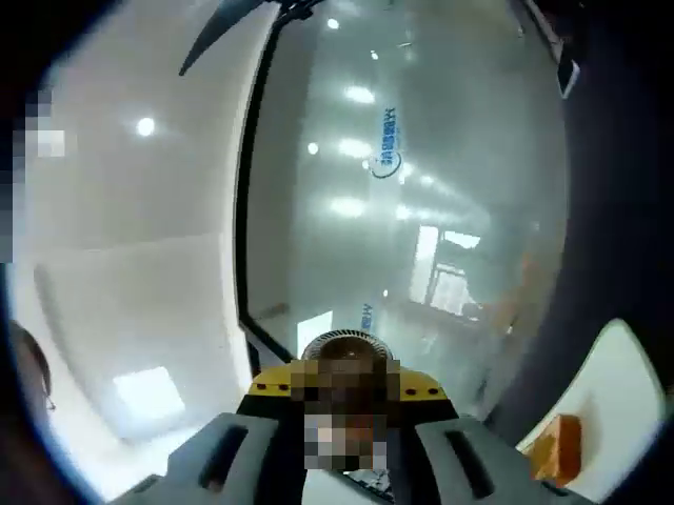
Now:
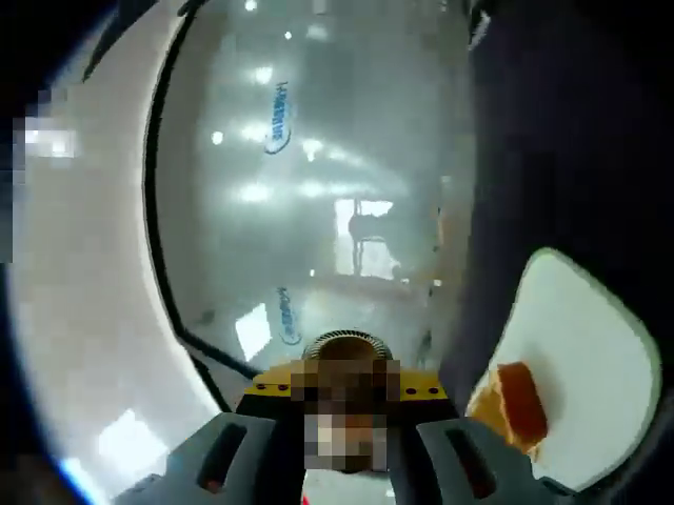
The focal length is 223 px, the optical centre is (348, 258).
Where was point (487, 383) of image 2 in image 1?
[545, 430]
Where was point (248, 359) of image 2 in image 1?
hidden
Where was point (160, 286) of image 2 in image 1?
[237, 271]
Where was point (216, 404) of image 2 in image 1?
hidden
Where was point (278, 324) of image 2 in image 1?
hidden
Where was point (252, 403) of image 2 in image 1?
on the gripper
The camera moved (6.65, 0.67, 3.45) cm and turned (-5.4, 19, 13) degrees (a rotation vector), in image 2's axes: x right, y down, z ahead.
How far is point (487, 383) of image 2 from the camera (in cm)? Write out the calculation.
Match in image 1: (545, 430)
Lens distortion: too large to triangulate
Estimated depth ≈ 15.0 cm
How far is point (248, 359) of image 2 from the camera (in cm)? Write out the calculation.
Match in image 1: hidden, so can't triangulate
Estimated depth ≈ 94.6 cm
